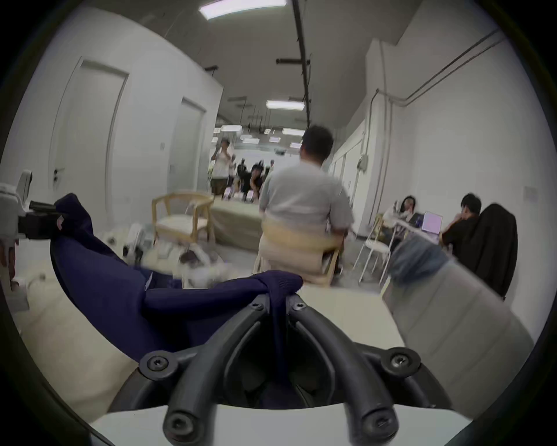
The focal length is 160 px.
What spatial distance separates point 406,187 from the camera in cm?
242.4

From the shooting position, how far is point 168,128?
6.734 ft

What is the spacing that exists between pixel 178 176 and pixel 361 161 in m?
3.812

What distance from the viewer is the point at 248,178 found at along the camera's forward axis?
10.115ft

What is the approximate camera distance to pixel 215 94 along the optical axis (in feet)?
9.257

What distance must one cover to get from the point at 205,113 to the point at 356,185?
389.0cm

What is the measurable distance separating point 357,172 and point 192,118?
398.9cm

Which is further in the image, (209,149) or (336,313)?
(209,149)

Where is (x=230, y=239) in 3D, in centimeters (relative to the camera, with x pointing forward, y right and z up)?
(203.0, -61.3, -20.8)

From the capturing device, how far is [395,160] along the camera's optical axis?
266.0 centimetres

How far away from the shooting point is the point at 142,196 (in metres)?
1.930

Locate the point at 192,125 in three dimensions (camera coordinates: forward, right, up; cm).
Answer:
(263.4, -171.8, 195.5)

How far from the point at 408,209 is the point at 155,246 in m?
3.235

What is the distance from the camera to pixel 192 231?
49.72 inches

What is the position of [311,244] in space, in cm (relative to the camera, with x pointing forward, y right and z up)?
(91.7, 18.8, -11.9)

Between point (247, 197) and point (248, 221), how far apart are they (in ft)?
3.039

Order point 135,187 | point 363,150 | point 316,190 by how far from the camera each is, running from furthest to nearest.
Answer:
point 363,150, point 135,187, point 316,190

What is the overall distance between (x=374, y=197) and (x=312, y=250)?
2796 millimetres

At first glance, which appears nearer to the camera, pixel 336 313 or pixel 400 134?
pixel 336 313

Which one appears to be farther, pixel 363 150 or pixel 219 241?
pixel 363 150

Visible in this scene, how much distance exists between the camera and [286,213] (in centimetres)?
92.4

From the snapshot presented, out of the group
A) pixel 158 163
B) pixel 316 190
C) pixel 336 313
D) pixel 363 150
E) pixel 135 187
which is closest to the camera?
pixel 336 313

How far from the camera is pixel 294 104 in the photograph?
4.646 metres
